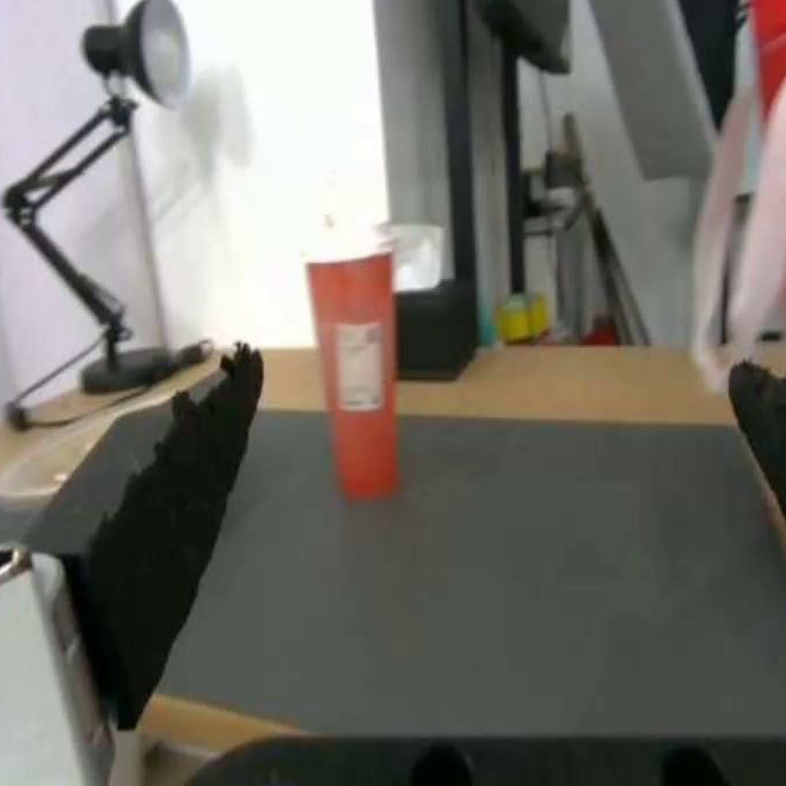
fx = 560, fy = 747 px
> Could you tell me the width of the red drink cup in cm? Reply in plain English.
Probably around 6.3 centimetres.
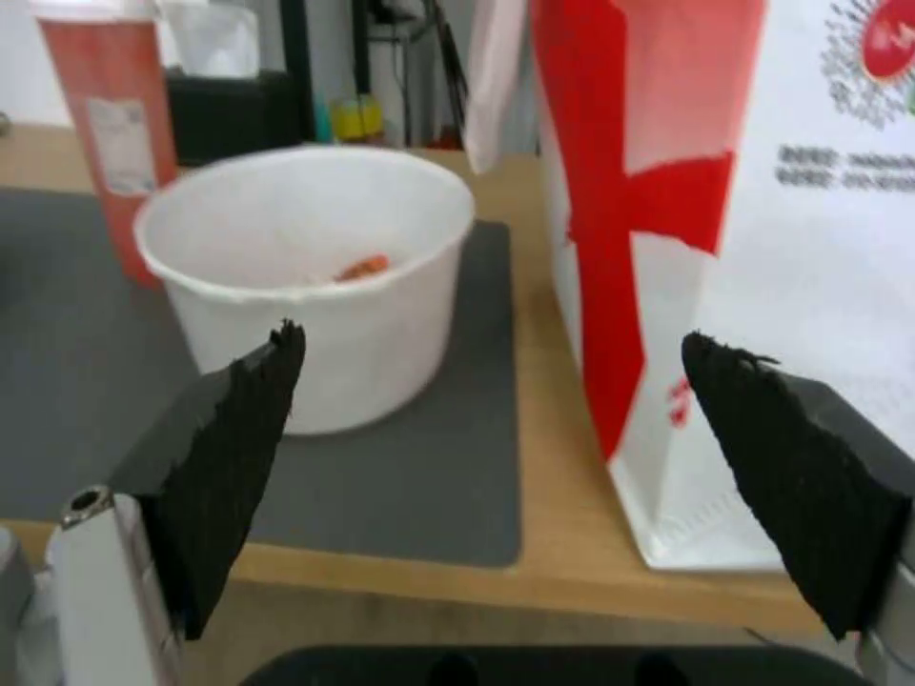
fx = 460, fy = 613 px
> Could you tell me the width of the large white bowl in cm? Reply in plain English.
Probably around 17.0 centimetres.
